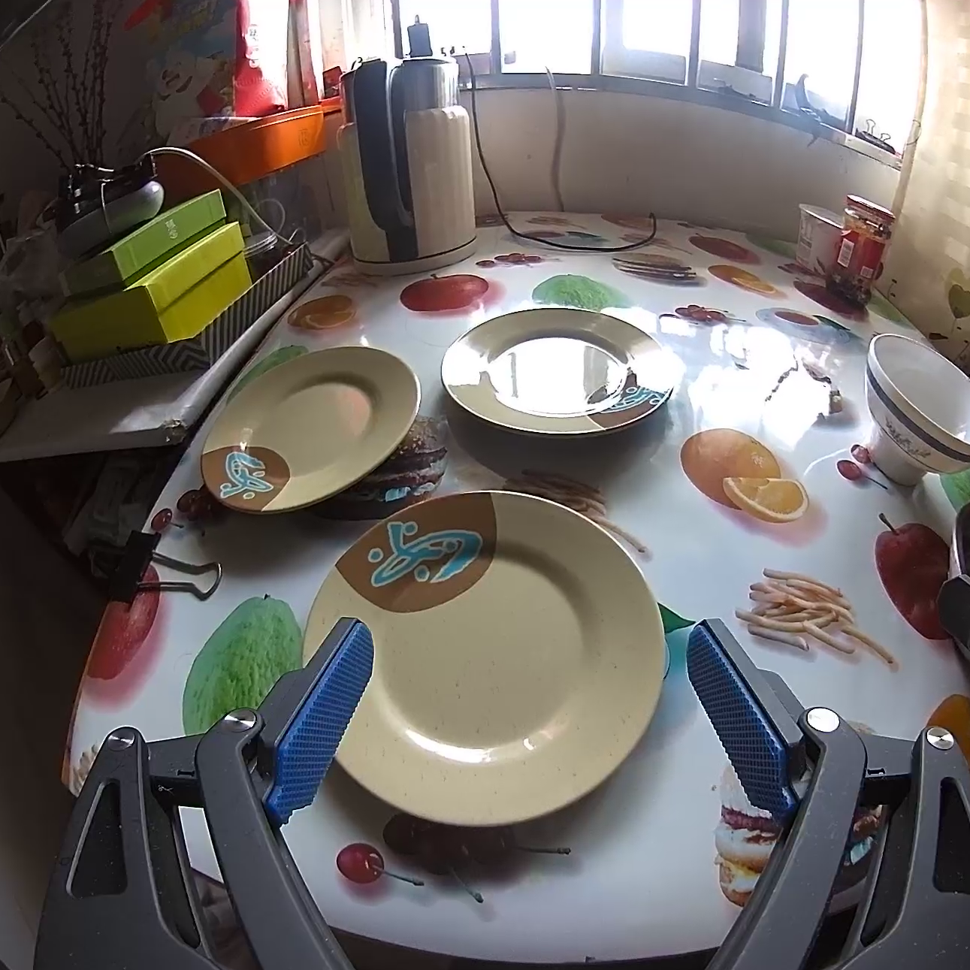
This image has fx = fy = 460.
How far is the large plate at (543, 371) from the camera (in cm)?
29.4
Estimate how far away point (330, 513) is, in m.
0.234
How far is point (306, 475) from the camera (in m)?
0.239
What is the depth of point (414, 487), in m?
0.244
